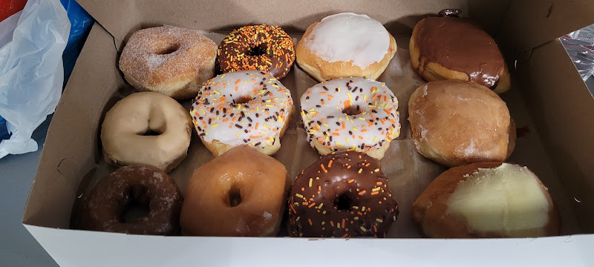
1. From this photo, how wide is the chocolate frosted sprinkled donut near (341, 198)?
~8.4 cm
2. From this vantage point, how far off is the chocolate frosted sprinkled donut near (341, 198)?
~46.7 cm
